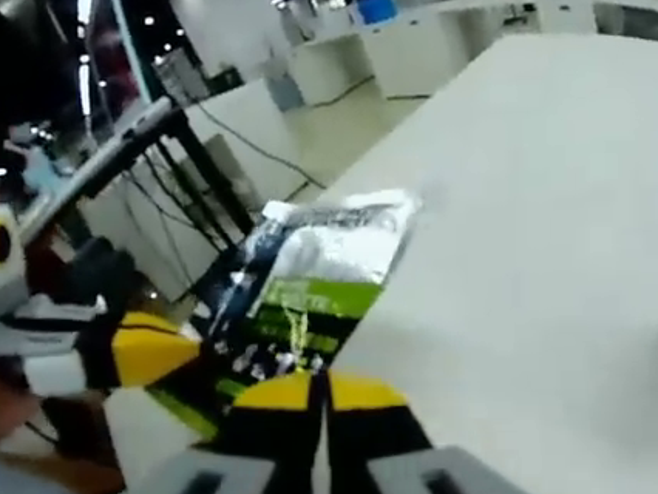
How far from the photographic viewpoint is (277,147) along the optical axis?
76.80 inches

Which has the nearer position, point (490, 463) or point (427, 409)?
point (490, 463)

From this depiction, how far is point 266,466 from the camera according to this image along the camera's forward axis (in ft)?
0.203

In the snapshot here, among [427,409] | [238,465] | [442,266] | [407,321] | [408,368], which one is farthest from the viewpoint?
[442,266]

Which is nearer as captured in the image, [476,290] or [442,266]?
[476,290]

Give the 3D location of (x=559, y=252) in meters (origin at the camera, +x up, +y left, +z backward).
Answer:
(-0.007, -0.191, -0.219)

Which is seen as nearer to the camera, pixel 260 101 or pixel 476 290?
pixel 476 290

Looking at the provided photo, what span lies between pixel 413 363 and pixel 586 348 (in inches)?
4.61

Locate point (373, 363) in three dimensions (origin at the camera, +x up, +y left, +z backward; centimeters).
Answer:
(-7.6, -2.9, -20.0)

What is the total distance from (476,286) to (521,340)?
0.195 ft

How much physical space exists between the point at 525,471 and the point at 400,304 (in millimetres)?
149

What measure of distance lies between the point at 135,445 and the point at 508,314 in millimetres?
285

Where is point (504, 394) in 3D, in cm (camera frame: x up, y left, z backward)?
(-8.6, -10.0, -15.3)

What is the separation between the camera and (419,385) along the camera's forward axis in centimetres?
17.7

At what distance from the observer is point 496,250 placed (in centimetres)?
24.7

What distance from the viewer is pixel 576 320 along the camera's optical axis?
16.7 centimetres

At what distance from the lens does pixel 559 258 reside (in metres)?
0.215

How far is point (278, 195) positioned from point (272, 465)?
2044 mm

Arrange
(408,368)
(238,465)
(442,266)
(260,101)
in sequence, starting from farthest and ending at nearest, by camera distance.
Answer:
1. (260,101)
2. (442,266)
3. (408,368)
4. (238,465)

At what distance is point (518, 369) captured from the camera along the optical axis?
161mm

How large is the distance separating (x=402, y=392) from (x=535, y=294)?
12.0cm

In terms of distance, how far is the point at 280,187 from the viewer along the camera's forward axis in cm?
204.2

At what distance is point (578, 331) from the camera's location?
0.528ft
